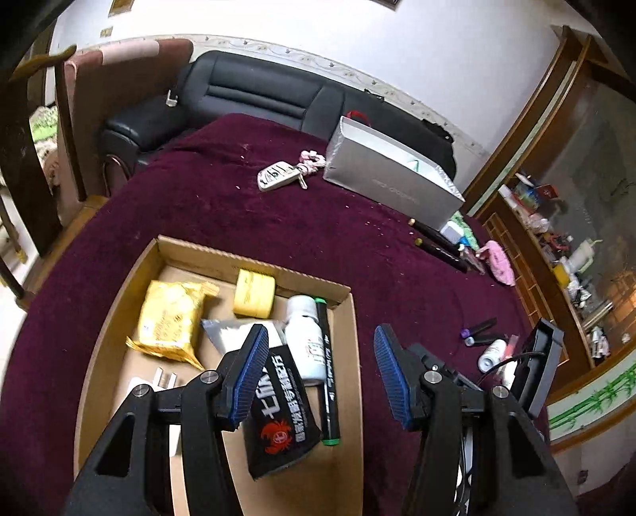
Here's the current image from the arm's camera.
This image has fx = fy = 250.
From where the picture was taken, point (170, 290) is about 7in away.
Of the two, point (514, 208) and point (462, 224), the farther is point (514, 208).
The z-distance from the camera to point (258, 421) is 5in.
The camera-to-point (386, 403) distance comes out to 9in.
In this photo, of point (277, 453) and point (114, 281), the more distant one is point (114, 281).
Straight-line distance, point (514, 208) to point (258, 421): 59in.
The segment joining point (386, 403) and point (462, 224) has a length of 21in.
